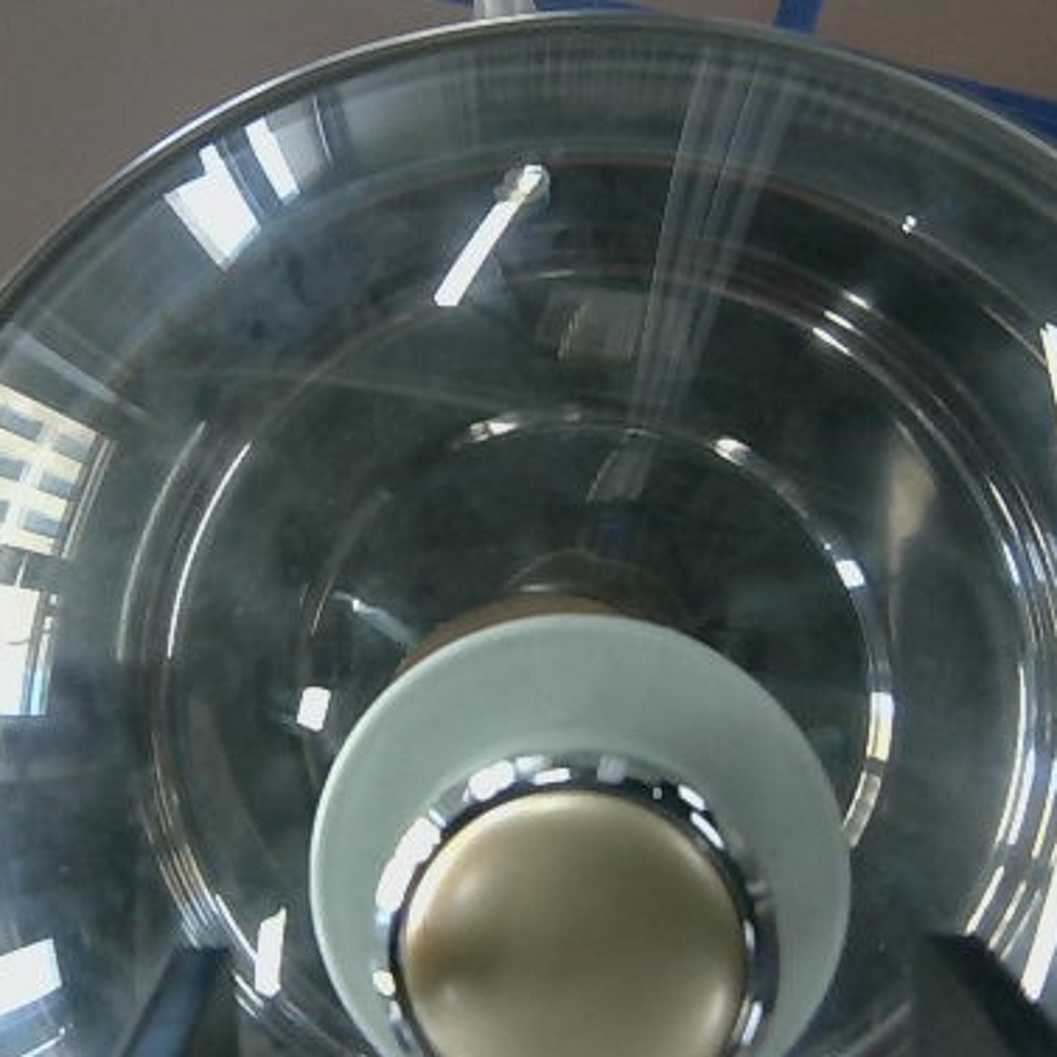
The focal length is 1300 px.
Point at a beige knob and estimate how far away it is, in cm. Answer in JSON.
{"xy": [576, 960], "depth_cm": 14.0}
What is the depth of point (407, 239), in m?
0.219
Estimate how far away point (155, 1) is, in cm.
33.9
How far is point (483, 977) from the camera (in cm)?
14.1
